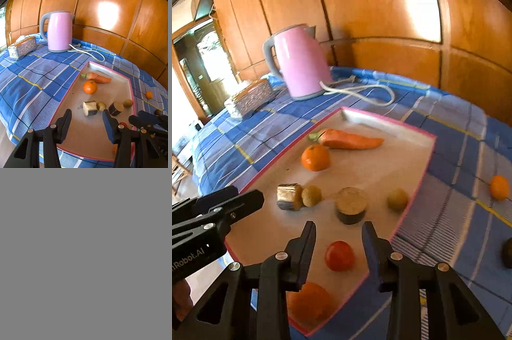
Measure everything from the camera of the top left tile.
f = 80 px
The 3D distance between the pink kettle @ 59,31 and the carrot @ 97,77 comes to 12 inches.
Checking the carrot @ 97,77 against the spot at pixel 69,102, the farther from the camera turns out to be the carrot @ 97,77.
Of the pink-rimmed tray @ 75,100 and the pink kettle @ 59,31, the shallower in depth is the pink-rimmed tray.
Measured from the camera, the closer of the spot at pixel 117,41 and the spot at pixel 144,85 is the spot at pixel 144,85.
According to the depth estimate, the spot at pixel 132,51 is 17 inches from the camera.
